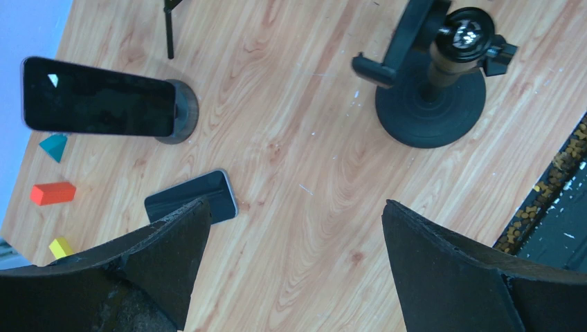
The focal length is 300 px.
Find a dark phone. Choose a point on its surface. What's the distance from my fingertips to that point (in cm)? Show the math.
Where the fingertips would meet: at (296, 204), depth ≈ 14.9 cm
Dark phone: at (84, 99), depth ≈ 30.8 cm
Forward = object depth - fingertip depth = 30.8 - 14.9 = 15.9 cm
Right of the fingertips ≈ -22.1 cm
Down from the fingertips ≈ -8.9 cm
Straight-line distance = sqrt(forward^2 + right^2 + down^2) = sqrt(15.9^2 + (-22.1)^2 + (-8.9)^2) = 28.6 cm
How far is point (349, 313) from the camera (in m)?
0.373
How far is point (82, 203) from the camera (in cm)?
50.3
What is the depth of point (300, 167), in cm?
38.3
